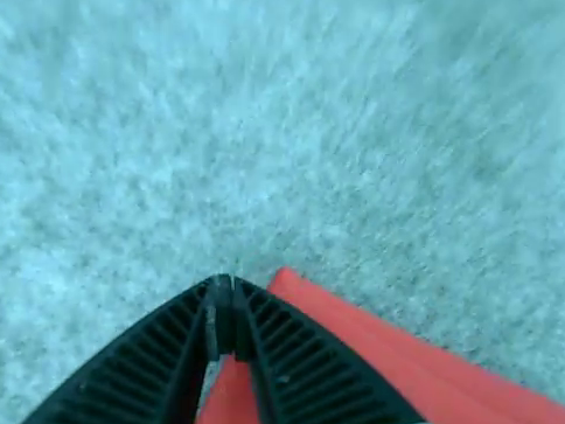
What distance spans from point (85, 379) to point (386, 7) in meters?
0.106

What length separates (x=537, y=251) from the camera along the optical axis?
6.39 inches

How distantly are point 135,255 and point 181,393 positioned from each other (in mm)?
42

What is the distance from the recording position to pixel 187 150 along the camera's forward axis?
0.413 feet

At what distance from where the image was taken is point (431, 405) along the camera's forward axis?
15.0cm

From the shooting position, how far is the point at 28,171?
0.383 feet

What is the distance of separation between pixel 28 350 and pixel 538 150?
145 mm

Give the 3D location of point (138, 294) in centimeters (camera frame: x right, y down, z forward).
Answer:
(-3.6, 2.1, 13.0)

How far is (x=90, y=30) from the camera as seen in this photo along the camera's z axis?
113mm

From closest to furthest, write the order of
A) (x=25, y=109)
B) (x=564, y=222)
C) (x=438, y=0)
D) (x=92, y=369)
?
1. (x=92, y=369)
2. (x=25, y=109)
3. (x=438, y=0)
4. (x=564, y=222)

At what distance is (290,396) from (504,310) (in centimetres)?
9.9

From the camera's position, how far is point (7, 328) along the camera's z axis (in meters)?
0.123

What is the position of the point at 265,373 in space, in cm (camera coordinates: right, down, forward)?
(-0.3, 2.9, 9.5)

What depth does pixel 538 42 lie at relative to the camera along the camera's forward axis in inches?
5.68

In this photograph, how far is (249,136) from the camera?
0.423ft

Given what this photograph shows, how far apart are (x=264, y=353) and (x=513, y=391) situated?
93mm

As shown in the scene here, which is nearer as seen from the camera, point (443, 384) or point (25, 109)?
point (25, 109)

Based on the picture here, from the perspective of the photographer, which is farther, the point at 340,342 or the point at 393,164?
the point at 393,164

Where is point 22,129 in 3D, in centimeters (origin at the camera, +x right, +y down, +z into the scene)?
(-5.7, -1.8, 11.4)

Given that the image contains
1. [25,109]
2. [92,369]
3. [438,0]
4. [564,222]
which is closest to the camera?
[92,369]

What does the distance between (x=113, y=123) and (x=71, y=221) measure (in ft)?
0.082

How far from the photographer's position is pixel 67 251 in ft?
0.404

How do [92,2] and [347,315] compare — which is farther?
[347,315]
